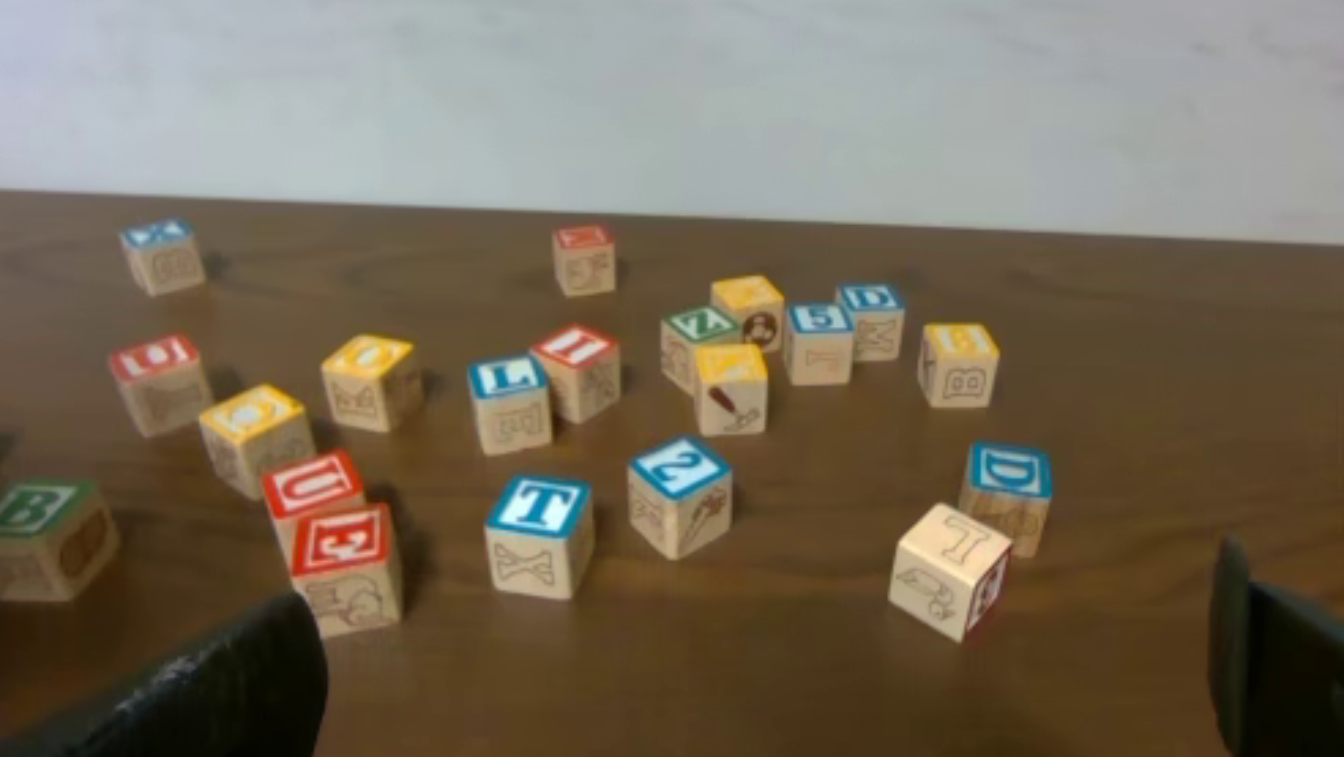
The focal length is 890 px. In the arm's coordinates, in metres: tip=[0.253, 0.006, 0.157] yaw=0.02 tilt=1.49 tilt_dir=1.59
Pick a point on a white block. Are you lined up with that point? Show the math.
White block: pixel (949, 567)
Going straight down, the gripper lands: below the image
Error right in the image ~ 0.066 m
Error up in the image ~ 0.163 m
Image right, in the arm's axes = (cos(yaw), sin(yaw)) = (cos(0.02), sin(0.02)) = (1.000, 0.020)
Image up, in the arm's axes = (-sin(yaw), cos(yaw)) = (-0.020, 1.000)
Move = error right * image right + error up * image up = 0.066 * (1.000, 0.020) + 0.163 * (-0.020, 1.000) = (0.063, 0.164) m
Target = tip + move = (0.253, 0.006) + (0.063, 0.164) = (0.316, 0.170) m
Length of the move = sqrt(0.063**2 + 0.164**2) = 0.176 m
Lined up (within 0.02 m)? 0.176 >= 0.02, so no
